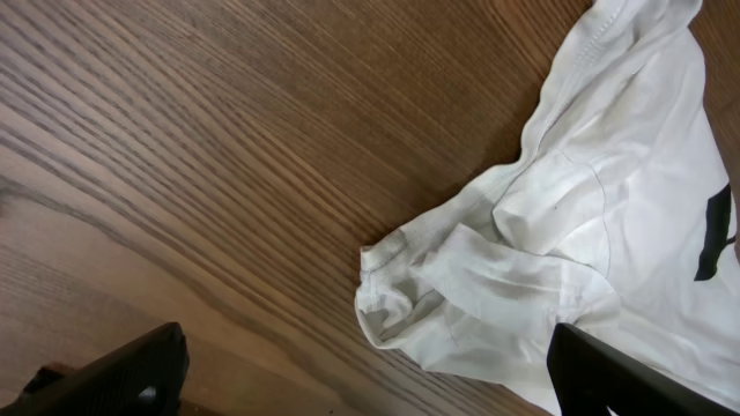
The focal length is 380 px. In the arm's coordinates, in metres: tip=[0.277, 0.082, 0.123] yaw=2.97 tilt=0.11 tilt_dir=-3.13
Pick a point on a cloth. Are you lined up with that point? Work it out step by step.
Cloth: pixel (582, 238)
Where the gripper would land: (345, 168)
Offset right in the image ≈ 0.154 m
Offset up in the image ≈ -0.049 m
Image right, in the arm's axes = (cos(yaw), sin(yaw)) = (cos(2.97), sin(2.97)) = (-0.985, 0.171)
Image up, in the arm's axes = (-sin(yaw), cos(yaw)) = (-0.171, -0.985)
Move = offset right × image right + offset up × image up = 0.154 × (-0.985, 0.171) + (-0.049) × (-0.171, -0.985) = (-0.143, 0.075) m
Goal = tip + move = (0.277, 0.082) + (-0.143, 0.075) = (0.134, 0.157) m
Length of the move = √((-0.143)² + 0.075²) = 0.161 m
Lined up (within 0.02 m)? 0.161 ≥ 0.02, so no
